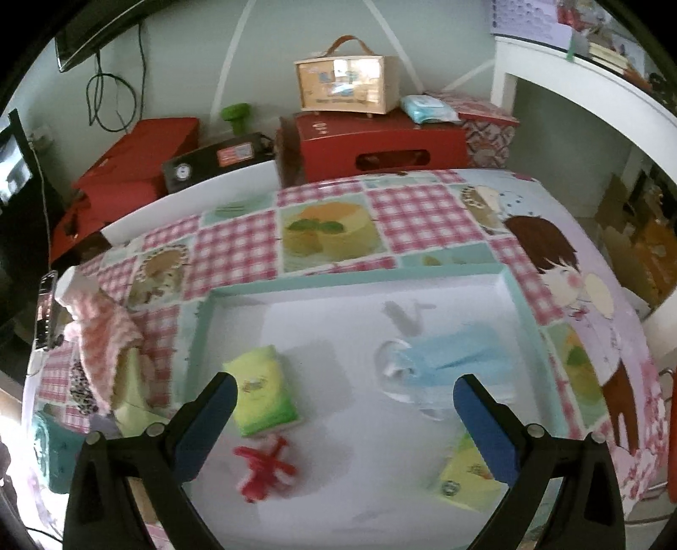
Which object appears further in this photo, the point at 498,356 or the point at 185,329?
the point at 185,329

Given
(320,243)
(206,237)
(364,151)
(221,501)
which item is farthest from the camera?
(364,151)

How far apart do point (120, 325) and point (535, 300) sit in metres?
0.445

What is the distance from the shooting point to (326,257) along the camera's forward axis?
28.0 cm

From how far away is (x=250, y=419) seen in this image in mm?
163

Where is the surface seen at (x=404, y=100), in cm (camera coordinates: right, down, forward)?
(13.4, -43.6, 43.8)

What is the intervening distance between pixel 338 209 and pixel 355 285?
0.134 meters

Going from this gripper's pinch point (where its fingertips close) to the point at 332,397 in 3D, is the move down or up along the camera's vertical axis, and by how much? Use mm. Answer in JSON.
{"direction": "down", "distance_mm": 41}

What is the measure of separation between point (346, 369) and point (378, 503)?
111 millimetres

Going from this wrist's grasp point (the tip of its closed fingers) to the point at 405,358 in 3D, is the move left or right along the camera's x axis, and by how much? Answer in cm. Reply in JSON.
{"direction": "right", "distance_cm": 4.3}

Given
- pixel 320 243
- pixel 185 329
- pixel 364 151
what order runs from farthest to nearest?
pixel 364 151
pixel 320 243
pixel 185 329

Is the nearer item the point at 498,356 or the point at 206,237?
the point at 498,356

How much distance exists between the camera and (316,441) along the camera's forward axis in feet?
0.570

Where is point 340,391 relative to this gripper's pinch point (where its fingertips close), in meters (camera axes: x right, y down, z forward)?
(-0.003, 0.036, 0.066)

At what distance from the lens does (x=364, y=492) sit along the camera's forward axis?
0.148 meters

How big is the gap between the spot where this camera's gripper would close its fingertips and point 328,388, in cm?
7.8

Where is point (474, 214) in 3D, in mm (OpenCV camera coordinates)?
(176, -112, 304)

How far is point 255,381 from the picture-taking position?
17.9 centimetres

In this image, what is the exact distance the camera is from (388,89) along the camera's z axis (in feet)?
1.278

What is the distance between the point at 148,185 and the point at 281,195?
10.35 inches

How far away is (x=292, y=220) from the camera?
0.320 meters

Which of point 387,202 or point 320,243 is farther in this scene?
point 387,202

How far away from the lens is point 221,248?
30.7 cm

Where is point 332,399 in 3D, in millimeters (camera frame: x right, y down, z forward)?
(-8, 79, 192)

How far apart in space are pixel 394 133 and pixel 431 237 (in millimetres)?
260

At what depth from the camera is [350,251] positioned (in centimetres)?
28.1

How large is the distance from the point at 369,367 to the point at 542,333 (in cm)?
17.9
